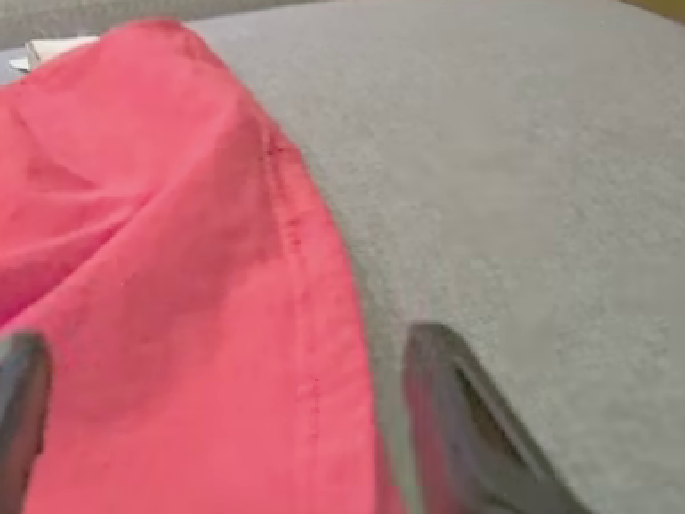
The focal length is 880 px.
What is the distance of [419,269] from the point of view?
0.254 metres

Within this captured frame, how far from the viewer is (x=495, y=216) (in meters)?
0.277

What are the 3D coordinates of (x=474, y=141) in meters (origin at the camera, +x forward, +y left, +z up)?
(0.315, -0.044, 0.040)

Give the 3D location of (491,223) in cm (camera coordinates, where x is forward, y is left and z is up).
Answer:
(27.4, -4.4, 1.0)

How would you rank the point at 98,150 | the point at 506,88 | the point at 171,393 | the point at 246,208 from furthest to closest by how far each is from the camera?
1. the point at 506,88
2. the point at 98,150
3. the point at 246,208
4. the point at 171,393

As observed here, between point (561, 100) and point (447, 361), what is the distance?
26.3cm

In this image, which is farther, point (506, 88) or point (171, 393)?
point (506, 88)

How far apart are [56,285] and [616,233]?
0.163 meters

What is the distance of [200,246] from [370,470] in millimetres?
82

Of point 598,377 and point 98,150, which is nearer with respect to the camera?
point 598,377

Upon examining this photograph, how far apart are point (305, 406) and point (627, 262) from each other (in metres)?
0.114

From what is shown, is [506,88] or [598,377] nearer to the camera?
[598,377]

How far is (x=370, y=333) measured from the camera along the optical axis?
0.753ft

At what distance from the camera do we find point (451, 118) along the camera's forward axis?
0.328m

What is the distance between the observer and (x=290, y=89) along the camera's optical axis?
1.137 feet

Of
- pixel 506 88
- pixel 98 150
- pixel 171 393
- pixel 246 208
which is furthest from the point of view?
pixel 506 88

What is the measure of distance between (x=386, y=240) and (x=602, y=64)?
16.6cm

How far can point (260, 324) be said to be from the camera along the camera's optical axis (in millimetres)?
216

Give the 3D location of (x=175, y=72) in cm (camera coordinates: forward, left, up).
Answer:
(31.0, 6.0, 6.6)

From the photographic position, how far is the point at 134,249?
0.221 metres

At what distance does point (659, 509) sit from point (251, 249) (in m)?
0.115

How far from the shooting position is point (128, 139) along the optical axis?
290mm

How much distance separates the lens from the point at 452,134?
1.045 feet
